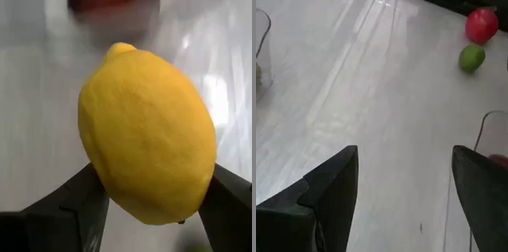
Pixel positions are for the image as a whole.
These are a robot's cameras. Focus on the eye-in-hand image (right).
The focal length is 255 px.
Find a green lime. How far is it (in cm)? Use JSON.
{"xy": [471, 58], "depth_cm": 47.7}
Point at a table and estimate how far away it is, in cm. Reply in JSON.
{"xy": [395, 88], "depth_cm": 44.5}
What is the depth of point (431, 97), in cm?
45.2
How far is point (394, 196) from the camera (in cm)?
35.0
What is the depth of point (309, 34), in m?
0.467
